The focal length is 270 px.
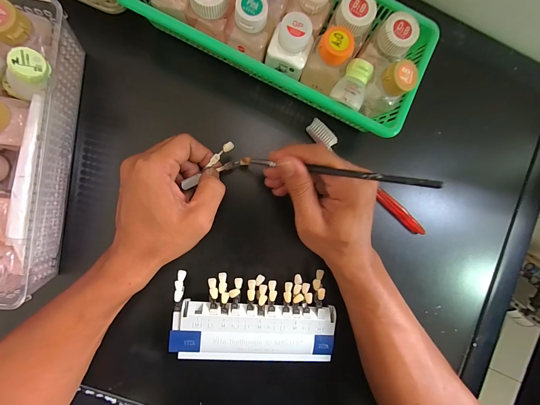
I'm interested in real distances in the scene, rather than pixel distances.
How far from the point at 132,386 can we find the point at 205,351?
0.24m

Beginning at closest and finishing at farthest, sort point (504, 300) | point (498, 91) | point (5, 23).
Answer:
point (5, 23), point (504, 300), point (498, 91)

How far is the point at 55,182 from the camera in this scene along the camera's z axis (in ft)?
0.83

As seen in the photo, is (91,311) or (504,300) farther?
(504,300)

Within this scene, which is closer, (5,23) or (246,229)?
(5,23)

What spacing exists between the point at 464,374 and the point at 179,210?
1.317 feet

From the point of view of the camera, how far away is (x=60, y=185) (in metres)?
0.26

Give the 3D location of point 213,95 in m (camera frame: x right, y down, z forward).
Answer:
(-0.073, -0.137, 0.341)

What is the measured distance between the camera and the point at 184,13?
255mm

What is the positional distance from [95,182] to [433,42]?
0.39 meters

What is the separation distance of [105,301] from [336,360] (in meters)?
0.36

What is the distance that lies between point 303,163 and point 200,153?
10.3 centimetres

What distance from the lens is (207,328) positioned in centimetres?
27.9

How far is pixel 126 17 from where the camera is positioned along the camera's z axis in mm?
301

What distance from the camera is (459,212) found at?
0.51 metres

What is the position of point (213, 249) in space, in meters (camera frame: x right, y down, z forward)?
(-0.069, 0.058, 0.324)

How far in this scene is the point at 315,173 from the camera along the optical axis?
23.1cm

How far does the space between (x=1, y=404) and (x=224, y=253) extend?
0.22 meters

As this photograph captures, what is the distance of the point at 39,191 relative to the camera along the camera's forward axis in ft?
0.74

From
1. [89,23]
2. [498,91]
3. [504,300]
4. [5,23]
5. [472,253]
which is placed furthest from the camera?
[472,253]

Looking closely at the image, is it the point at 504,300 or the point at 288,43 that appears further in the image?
the point at 504,300

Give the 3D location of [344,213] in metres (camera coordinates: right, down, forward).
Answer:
(0.065, 0.009, 0.229)

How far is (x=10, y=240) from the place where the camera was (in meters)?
0.22
